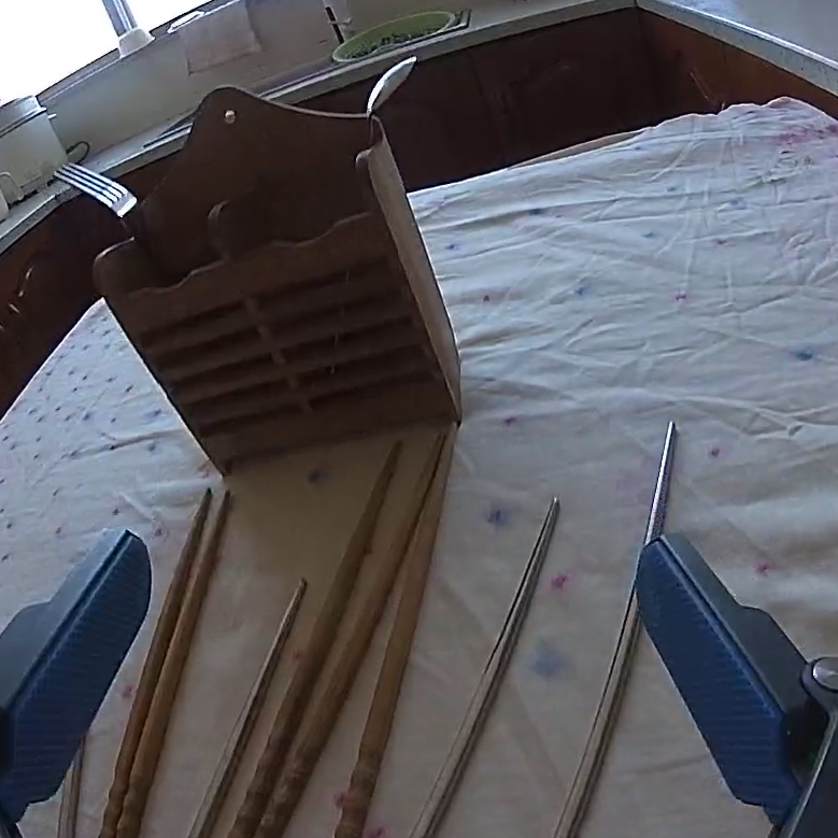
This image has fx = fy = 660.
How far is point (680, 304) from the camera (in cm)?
33.7
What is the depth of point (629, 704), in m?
0.178
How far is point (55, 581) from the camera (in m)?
0.325
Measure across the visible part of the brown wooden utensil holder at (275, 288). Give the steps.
Actual size ≈ 19.0 cm
Edges: (205, 99), (320, 444)
Apparent size = √((320 - 205)² + (444 - 99)²) = 364 px
